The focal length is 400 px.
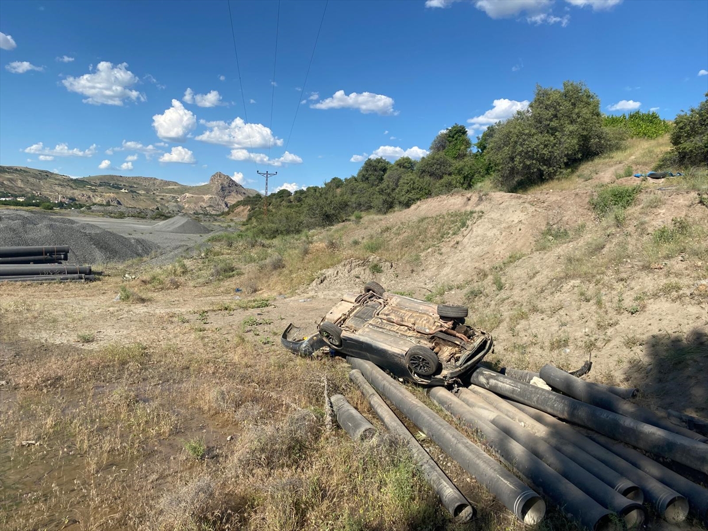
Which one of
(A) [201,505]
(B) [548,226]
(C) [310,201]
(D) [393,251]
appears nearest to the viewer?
(A) [201,505]

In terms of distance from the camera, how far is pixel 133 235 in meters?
34.5

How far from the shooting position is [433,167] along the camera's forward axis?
128ft

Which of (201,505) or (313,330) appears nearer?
(201,505)

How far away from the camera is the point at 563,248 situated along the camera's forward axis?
36.2 ft

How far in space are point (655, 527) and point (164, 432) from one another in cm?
540

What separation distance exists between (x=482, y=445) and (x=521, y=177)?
1975 centimetres

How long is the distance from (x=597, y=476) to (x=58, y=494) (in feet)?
17.4

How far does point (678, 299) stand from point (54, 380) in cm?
1076

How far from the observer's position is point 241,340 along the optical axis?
9.27 meters

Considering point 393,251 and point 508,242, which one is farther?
point 393,251

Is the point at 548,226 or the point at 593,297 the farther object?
the point at 548,226

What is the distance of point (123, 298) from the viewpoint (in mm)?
13297

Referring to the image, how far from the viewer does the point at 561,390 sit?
5316mm

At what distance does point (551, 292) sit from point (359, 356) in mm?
4948

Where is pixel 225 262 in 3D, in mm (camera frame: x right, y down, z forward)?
(-6336, -159, 19641)

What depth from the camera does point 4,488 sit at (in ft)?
13.6

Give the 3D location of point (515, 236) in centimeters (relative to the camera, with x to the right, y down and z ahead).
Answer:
(565, -102, 1400)

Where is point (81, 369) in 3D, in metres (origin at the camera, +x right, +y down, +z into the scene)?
(-4.99, 1.89, 7.31)

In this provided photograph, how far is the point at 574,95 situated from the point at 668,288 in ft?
63.3

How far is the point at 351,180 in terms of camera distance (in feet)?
207

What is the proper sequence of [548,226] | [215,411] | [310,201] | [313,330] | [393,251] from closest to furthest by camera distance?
[215,411] → [313,330] → [548,226] → [393,251] → [310,201]

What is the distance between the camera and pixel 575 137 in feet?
65.0
